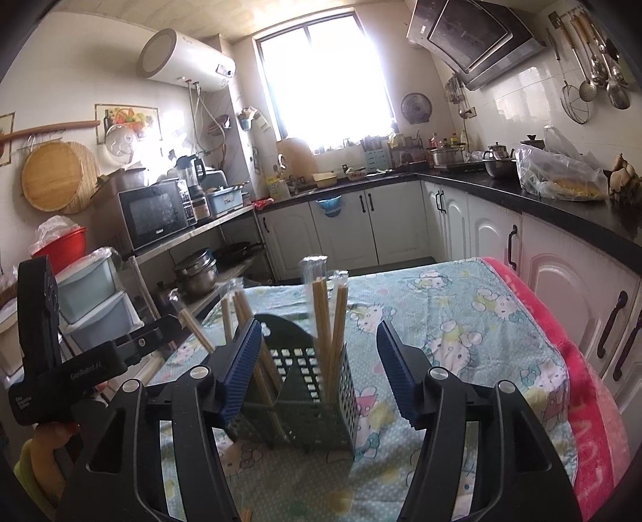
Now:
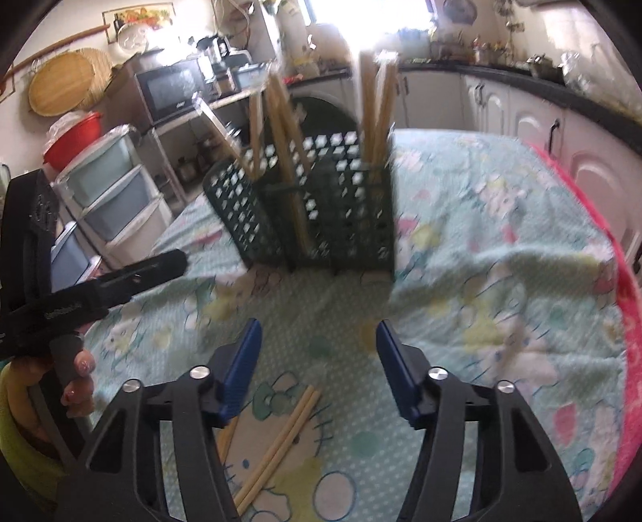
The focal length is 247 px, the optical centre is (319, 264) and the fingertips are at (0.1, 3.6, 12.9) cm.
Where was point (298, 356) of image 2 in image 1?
[282, 515]
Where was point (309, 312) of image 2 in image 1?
[287, 483]
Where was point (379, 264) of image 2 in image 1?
[341, 447]
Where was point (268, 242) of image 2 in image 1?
[249, 426]
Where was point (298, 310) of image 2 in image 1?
[279, 482]
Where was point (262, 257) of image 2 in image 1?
[245, 436]
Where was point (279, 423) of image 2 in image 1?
out of view
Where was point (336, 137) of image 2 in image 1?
[297, 351]
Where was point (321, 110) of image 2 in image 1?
[283, 327]
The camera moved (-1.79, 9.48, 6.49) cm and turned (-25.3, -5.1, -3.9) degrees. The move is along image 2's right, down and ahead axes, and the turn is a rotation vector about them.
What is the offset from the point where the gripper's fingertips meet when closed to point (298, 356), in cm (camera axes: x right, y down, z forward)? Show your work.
Match in image 1: (282, 515)
Lens distortion: too large to triangulate
Depth by eye ≈ 18.7 cm
Right of the camera ≈ -1.6 cm
Down from the camera ≈ 7.3 cm
From the fingertips = (right, down, depth) - fingertips = (-1.6, 7.3, 18.7) - (0.1, 3.6, 12.9) = (-1.7, 3.7, 5.8) cm
Between the fingers? no
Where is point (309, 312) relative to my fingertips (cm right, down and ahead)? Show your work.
Match in image 1: (287, 483)
Lens distortion: too large to triangulate
Depth by eye ≈ 21.6 cm
Right of the camera = (x - centre x) × depth / focal length = (309 - 319) × 21.6 / 247 = -0.9 cm
Down from the camera = (y - centre y) × depth / focal length = (312 - 264) × 21.6 / 247 = 4.2 cm
From the fingertips = (right, down, depth) - fingertips = (-0.9, 4.2, 21.6) - (0.1, 3.6, 12.9) = (-1.0, 0.6, 8.7) cm
Between the fingers? no
